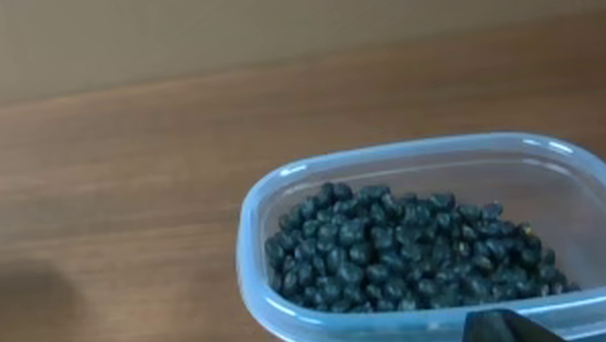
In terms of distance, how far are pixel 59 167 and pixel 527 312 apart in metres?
0.367

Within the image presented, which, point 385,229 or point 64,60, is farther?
point 64,60

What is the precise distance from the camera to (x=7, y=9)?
0.570m

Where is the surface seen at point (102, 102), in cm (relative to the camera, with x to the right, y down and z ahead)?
(-18.7, -6.3, 59.7)

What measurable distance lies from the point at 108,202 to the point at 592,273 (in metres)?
0.292

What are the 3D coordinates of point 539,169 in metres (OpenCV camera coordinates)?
(0.106, -0.002, 0.336)

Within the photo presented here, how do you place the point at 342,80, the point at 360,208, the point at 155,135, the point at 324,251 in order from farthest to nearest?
the point at 342,80, the point at 155,135, the point at 360,208, the point at 324,251

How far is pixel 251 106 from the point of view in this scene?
1.820 feet

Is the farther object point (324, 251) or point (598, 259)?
point (598, 259)

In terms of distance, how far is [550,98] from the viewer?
513 millimetres

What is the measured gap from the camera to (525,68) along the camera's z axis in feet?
1.828

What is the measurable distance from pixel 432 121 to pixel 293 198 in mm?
209

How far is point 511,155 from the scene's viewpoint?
13.28 inches

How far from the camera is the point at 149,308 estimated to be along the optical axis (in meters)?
0.367

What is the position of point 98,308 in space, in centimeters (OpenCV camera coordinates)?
(-11.6, 7.9, 37.0)

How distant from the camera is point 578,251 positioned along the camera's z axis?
12.98 inches

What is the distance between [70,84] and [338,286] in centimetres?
43.4

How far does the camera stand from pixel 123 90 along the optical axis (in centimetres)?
61.3

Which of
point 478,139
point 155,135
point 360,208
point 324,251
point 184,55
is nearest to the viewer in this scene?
point 324,251

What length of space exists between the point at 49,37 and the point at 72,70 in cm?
3.9

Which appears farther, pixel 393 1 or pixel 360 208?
pixel 393 1

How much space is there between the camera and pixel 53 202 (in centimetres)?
46.1

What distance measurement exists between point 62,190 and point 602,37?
449 millimetres
